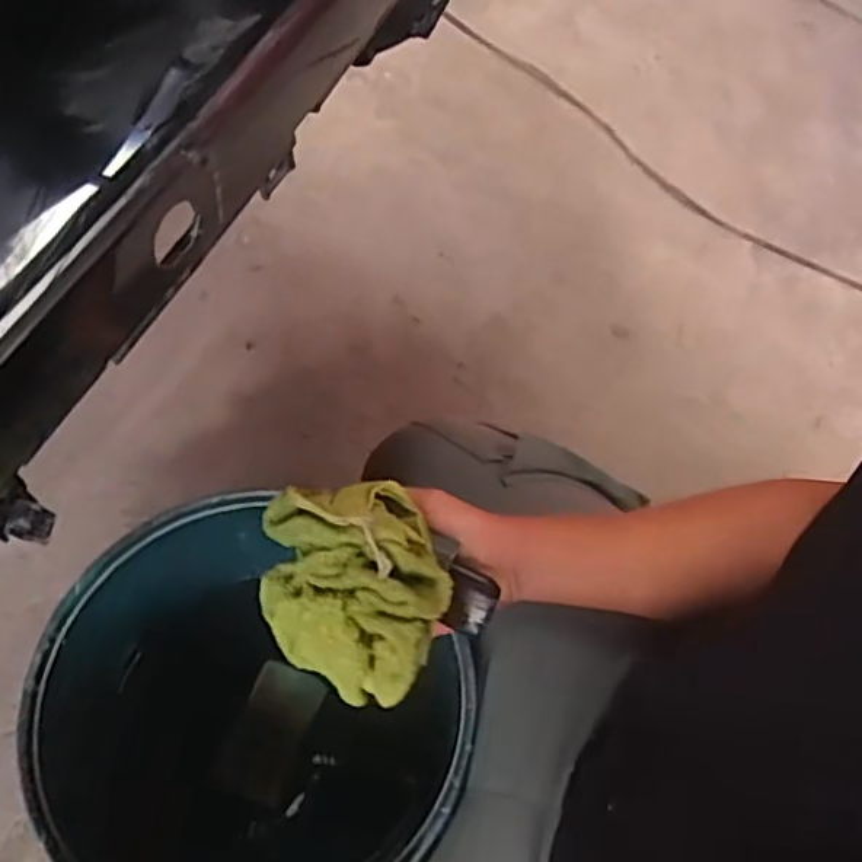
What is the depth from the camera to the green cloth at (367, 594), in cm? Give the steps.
Edge pixels: (355, 483), (355, 707)
Physical size across the line of sight ≈ 14.5 cm
Size in pixels = 707 - 483 = 224 px
Focal length ≈ 830 px
Depth = focal length * physical size / size in pixels = 830 * 14.5 / 224 = 53.7 cm
